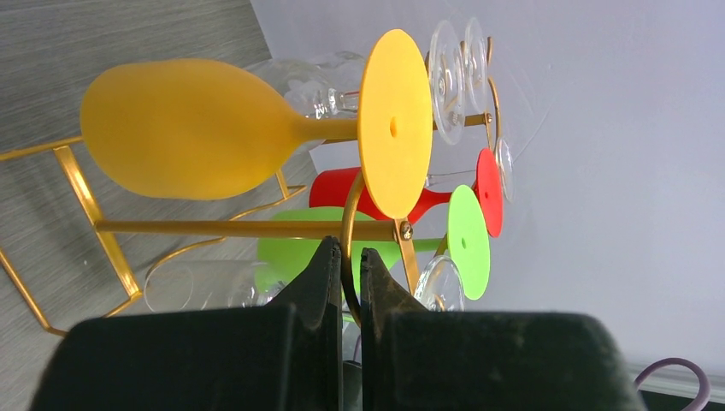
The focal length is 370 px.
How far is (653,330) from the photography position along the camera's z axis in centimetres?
63.6

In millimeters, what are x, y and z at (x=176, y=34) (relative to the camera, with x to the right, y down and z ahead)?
(-222, -205, 437)

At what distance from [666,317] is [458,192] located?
24.51 inches

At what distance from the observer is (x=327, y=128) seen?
0.166 m

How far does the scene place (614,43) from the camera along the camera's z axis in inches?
17.49

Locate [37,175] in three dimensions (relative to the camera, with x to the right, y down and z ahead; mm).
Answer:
(-284, -27, 319)

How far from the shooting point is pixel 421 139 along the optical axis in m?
0.167

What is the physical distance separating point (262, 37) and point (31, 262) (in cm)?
41.3

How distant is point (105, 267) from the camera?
36.1 cm

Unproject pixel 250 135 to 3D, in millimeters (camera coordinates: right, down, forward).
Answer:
(-54, -34, 176)

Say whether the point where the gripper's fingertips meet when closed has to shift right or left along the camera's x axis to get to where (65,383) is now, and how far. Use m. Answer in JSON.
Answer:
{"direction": "left", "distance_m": 0.022}

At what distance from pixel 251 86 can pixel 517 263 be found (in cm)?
61.7

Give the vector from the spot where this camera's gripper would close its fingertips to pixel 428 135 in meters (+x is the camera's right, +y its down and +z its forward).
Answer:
(0.034, -0.051, 0.023)

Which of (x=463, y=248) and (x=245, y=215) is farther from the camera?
(x=245, y=215)

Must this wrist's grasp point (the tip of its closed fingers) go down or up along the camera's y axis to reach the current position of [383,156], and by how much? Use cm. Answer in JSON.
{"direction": "up", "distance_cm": 3.8}

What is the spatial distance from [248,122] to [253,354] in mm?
157

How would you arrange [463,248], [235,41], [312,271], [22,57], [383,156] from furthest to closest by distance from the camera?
[235,41], [22,57], [463,248], [383,156], [312,271]

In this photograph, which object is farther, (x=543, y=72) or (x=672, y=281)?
(x=672, y=281)

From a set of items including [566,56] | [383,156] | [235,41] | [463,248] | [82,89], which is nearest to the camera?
[383,156]

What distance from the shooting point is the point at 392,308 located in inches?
3.26

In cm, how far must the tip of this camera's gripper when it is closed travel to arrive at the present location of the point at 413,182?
4.0

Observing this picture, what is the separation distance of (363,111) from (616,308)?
0.710 meters

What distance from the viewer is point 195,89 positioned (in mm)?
179

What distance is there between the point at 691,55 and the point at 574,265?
34.5cm

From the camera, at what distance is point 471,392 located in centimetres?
3.0

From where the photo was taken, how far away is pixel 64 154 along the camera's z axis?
1.058 ft

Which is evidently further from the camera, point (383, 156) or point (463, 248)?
point (463, 248)
